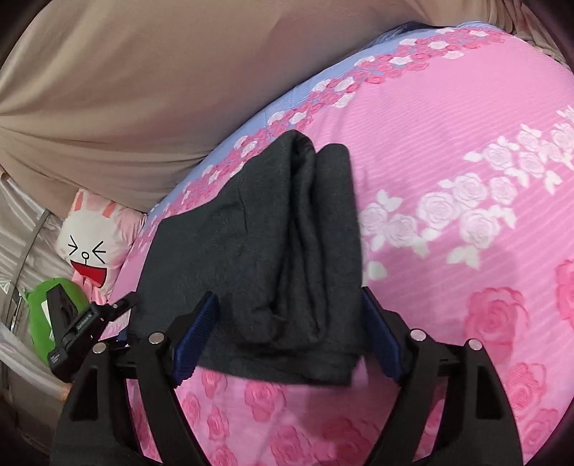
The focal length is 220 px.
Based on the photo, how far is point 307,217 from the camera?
14.6 centimetres

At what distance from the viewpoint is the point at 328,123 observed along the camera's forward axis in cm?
23.8

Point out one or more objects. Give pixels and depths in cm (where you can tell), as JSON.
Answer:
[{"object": "pink rose-patterned bedspread", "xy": [466, 126]}, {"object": "dark grey pants", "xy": [272, 251], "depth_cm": 13.0}, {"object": "bunny-face pillow", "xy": [90, 247]}, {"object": "green plush", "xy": [42, 308]}]

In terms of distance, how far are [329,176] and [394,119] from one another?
0.09m

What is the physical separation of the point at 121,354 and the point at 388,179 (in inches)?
7.29

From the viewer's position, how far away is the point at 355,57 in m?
0.30

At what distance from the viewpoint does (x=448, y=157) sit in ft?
0.38

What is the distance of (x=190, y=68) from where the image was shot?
0.931 ft

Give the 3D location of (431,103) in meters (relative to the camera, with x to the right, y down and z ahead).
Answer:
(0.139, -0.122, 0.148)

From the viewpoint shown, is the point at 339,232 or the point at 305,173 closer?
the point at 339,232

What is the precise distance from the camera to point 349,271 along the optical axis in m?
0.12

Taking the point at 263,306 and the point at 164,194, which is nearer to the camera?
the point at 263,306

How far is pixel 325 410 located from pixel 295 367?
32mm

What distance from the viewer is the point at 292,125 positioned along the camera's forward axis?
11.80 inches

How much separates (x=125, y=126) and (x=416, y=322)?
22.90 inches

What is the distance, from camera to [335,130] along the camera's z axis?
0.22 m

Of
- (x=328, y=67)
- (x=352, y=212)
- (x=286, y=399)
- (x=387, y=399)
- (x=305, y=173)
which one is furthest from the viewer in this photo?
(x=328, y=67)

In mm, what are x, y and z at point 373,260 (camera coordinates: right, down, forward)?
(51, 16, 122)
